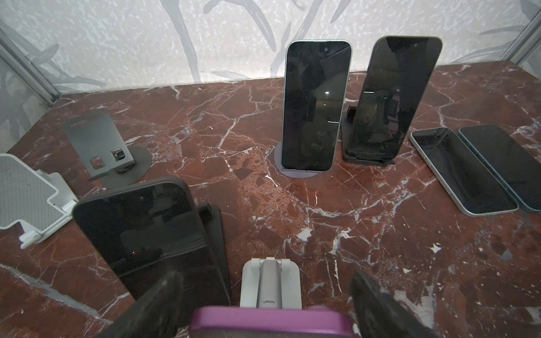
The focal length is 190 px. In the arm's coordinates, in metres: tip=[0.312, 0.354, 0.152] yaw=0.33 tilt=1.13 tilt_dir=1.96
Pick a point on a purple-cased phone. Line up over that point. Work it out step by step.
Purple-cased phone: at (269, 323)
Where the gripper would land: (272, 299)
Gap right in the picture: about 0.005 m
Gap up in the picture: about -0.016 m
Picture right, in the arm's axes = (cos(yaw), sin(yaw)) = (cos(0.33), sin(0.33)) = (0.946, 0.324)
Picture up, in the arm's axes = (-sin(yaw), cos(yaw)) = (-0.324, 0.946)
Move = gap right * picture right + gap up * picture up = 0.005 * (0.946, 0.324) + (-0.016) * (-0.324, 0.946) = (0.010, -0.014) m
Goal = tip + move = (0.312, 0.354) + (0.010, -0.014) = (0.322, 0.340) m
Length of the move = sqrt(0.010^2 + (-0.014)^2) = 0.017 m
Lined up already (within 0.02 m)? 0.017 < 0.02, so yes
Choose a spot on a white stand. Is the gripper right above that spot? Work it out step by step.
White stand: at (264, 280)
Where the gripper would land: (272, 299)
Gap right in the picture: about -0.008 m
Gap up in the picture: about 0.016 m
Picture right, in the arm's axes = (cos(yaw), sin(yaw)) = (cos(0.33), sin(0.33)) = (0.946, 0.324)
Picture up, in the arm's axes = (-sin(yaw), cos(yaw)) = (-0.324, 0.946)
Move = gap right * picture right + gap up * picture up = -0.008 * (0.946, 0.324) + 0.016 * (-0.324, 0.946) = (-0.013, 0.013) m
Goal = tip + move = (0.312, 0.354) + (-0.013, 0.013) = (0.299, 0.367) m
Length of the move = sqrt((-0.013)^2 + 0.013^2) = 0.018 m
Lined up (within 0.02 m)? 0.018 < 0.02, so yes
